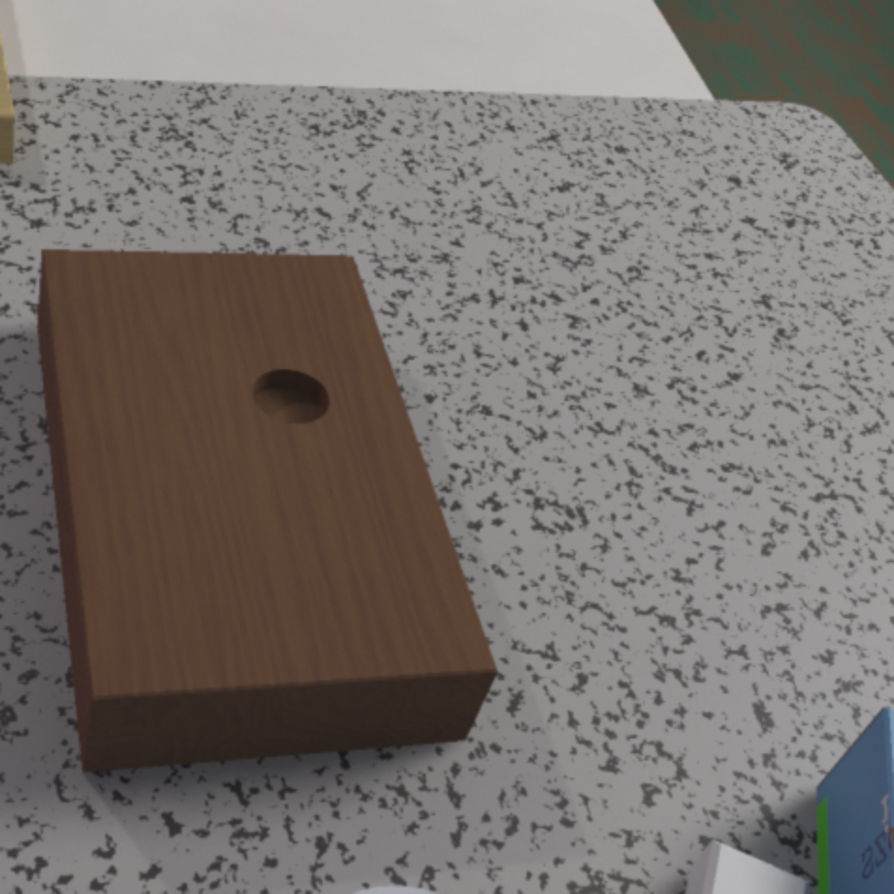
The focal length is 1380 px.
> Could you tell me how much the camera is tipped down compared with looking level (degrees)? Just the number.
43
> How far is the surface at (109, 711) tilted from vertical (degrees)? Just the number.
0
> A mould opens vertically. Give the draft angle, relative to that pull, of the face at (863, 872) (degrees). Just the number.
0
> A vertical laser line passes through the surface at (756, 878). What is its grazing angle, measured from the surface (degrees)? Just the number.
90
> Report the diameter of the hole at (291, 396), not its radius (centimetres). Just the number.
1.8
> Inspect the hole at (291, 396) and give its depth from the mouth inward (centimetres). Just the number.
0.6
